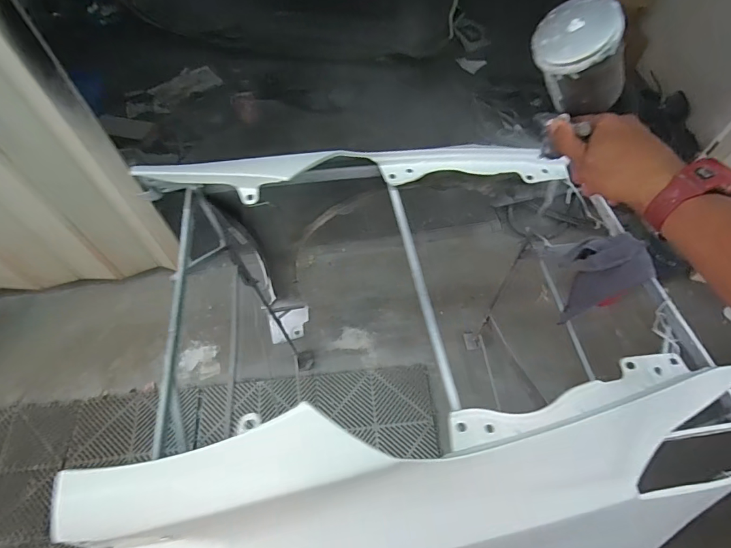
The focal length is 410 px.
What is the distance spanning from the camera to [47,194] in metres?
1.311

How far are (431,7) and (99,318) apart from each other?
2154mm

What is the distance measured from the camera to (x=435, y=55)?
2.178 metres

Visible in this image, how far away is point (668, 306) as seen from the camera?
0.570 metres

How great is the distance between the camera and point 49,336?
5.142ft

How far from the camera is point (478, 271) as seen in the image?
5.724ft

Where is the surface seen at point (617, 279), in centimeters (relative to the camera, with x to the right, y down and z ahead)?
(40.6, 0.8, 64.0)

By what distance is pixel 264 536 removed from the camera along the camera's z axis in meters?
0.522

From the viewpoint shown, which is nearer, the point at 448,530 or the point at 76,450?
the point at 448,530

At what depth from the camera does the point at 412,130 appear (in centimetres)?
199.3

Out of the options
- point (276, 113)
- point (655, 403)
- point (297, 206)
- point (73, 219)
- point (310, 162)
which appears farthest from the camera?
point (276, 113)

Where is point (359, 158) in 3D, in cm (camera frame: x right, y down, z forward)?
(-0.7, -19.1, 68.4)

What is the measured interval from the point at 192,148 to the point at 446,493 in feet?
6.590

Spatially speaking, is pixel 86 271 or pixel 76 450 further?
pixel 86 271

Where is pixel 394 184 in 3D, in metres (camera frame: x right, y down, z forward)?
(0.052, -0.152, 0.694)

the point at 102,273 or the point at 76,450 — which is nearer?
the point at 76,450

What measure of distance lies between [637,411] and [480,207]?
4.648ft

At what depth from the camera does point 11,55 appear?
0.947m

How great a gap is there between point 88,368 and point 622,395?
5.527ft

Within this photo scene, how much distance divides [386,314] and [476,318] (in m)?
0.385

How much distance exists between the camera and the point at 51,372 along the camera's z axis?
152.0 centimetres

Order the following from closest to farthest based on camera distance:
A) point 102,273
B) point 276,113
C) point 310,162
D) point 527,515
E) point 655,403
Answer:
point 655,403 → point 527,515 → point 310,162 → point 102,273 → point 276,113

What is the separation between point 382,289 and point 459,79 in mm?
1269
